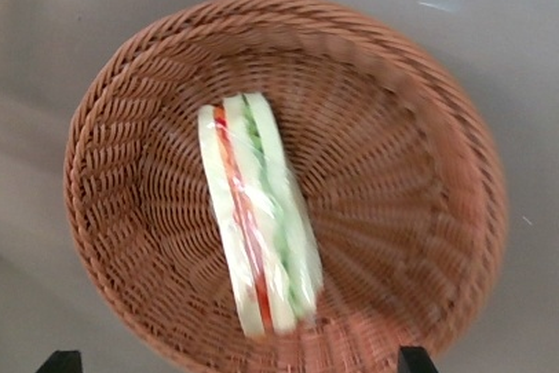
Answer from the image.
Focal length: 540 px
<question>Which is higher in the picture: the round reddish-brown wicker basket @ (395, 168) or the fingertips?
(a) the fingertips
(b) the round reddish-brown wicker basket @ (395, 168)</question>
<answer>b</answer>
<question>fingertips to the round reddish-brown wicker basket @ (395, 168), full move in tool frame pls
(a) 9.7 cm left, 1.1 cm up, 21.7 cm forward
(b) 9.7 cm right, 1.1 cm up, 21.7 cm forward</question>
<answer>b</answer>
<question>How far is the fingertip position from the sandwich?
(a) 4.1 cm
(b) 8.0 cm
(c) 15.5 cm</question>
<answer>c</answer>
